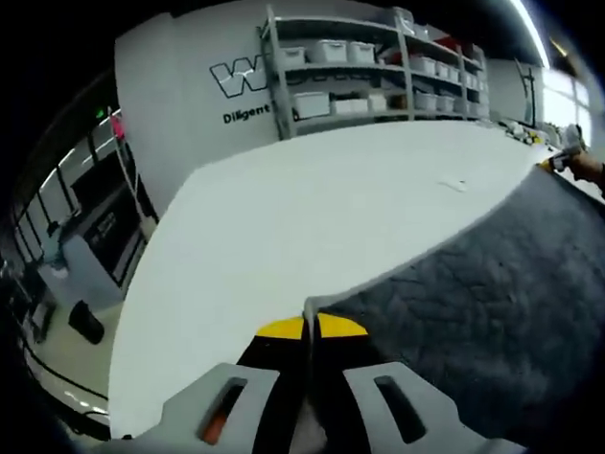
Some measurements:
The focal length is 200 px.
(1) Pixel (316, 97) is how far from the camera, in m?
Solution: Approximately 1.769 m.
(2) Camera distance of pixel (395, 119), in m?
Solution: Approximately 2.422 m.
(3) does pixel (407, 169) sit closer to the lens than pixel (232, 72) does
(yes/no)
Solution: Yes.
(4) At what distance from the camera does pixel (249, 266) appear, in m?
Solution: Approximately 0.180 m.
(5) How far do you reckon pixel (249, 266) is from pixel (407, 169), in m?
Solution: Approximately 0.286 m.
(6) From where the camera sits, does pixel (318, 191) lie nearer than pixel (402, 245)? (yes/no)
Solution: No.
